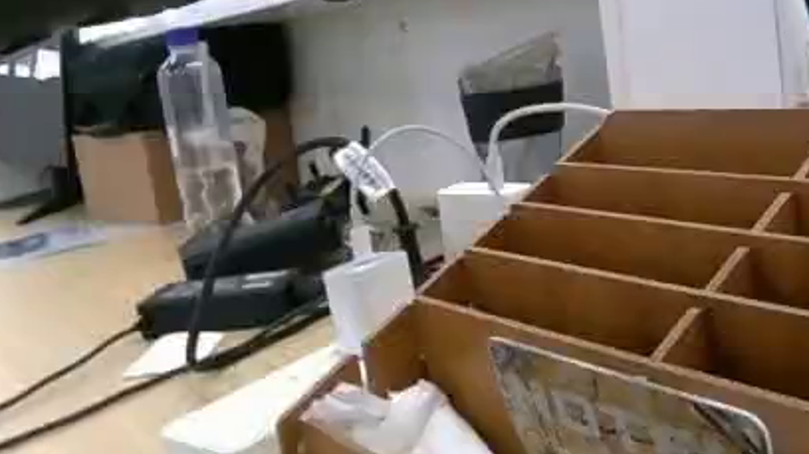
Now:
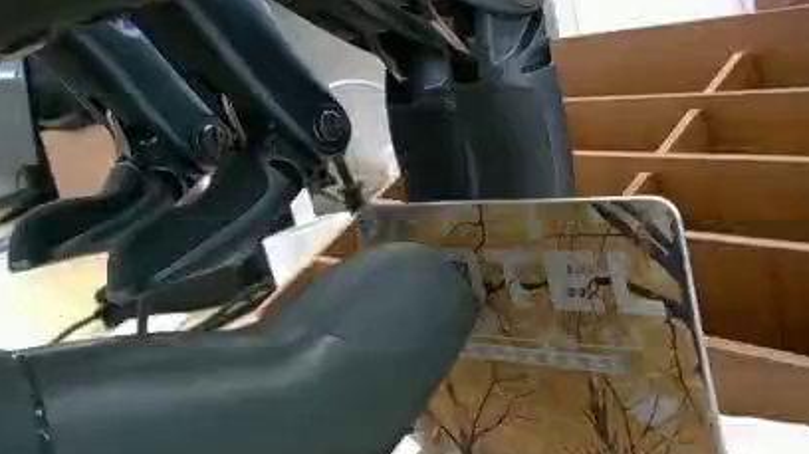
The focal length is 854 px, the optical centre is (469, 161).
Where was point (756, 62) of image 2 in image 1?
out of view
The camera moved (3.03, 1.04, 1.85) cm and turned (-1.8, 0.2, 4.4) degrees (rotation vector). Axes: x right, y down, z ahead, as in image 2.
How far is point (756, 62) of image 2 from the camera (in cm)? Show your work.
Match in image 1: out of view, so can't triangulate
Depth by eye: about 24.9 cm
